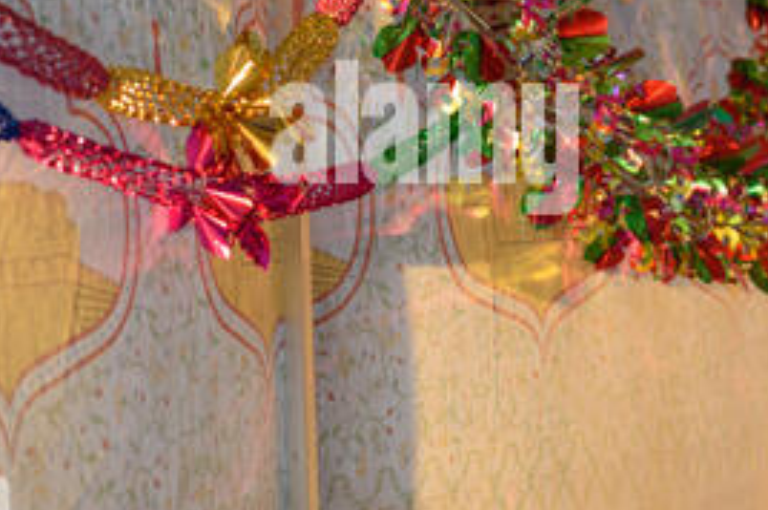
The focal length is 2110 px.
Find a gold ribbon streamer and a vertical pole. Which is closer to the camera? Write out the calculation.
Gold ribbon streamer: pixel (230, 93), depth ≈ 301.8 cm
Vertical pole: pixel (296, 256), depth ≈ 341.2 cm
Comparison: 301.8 < 341.2
Closer: gold ribbon streamer
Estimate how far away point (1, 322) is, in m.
2.902
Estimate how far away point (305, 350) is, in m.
3.428
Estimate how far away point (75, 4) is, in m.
3.002
